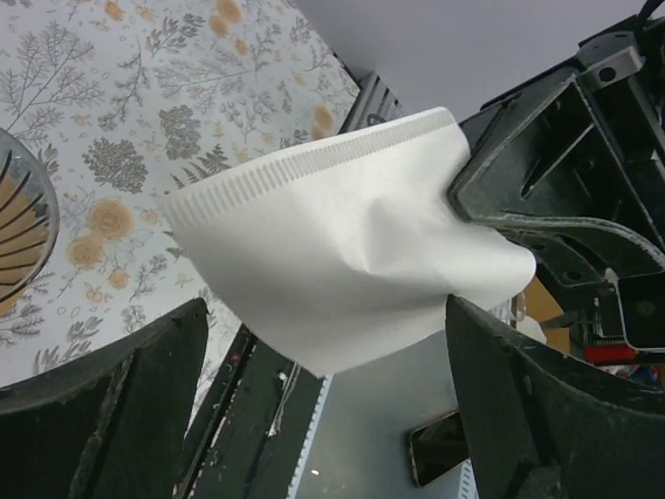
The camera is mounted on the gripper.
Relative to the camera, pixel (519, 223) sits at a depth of 17 cm.
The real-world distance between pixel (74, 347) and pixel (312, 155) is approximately 36 cm.
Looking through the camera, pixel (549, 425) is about 8 cm away.
